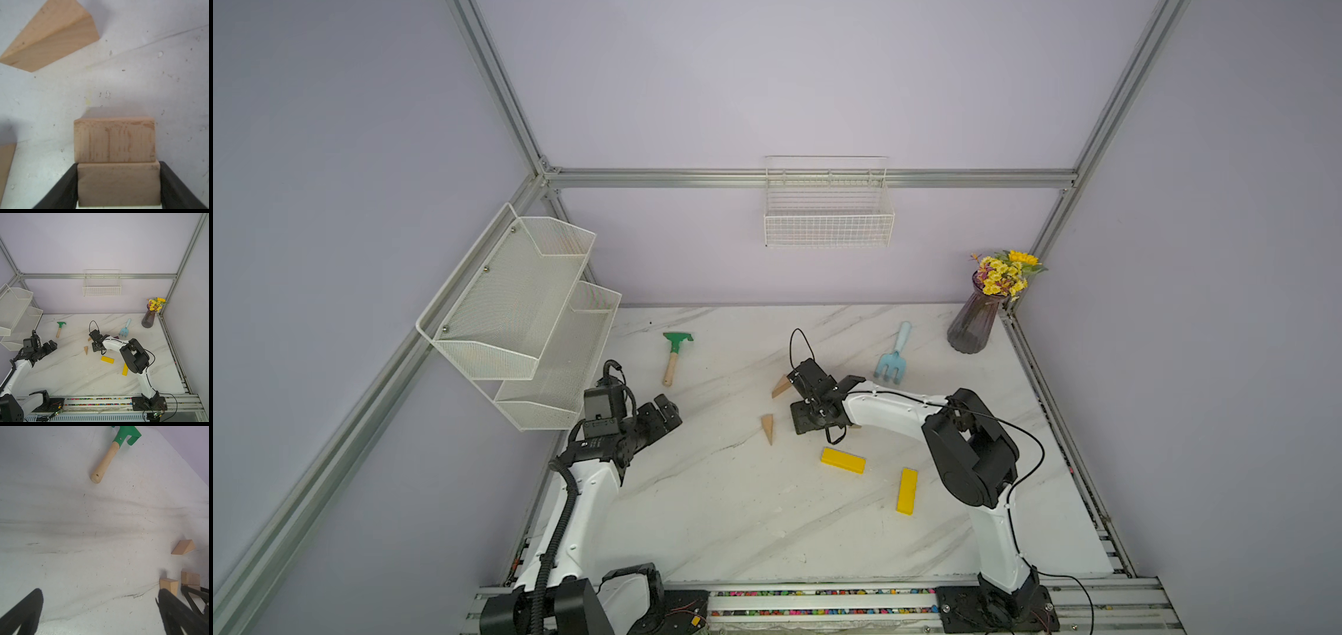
From the fingertips, the distance to the pale wood rectangular block at (119, 184) comes to 0.6 inches.
